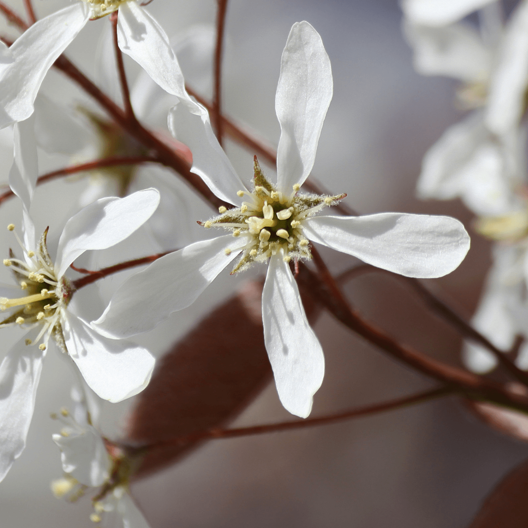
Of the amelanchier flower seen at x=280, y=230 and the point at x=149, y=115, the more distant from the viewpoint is the point at x=149, y=115.
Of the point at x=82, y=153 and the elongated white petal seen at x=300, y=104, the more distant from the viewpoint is the point at x=82, y=153.
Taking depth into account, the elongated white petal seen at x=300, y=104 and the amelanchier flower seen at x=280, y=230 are 1 centimeter apart.
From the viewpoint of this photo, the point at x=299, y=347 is 7 centimeters away.
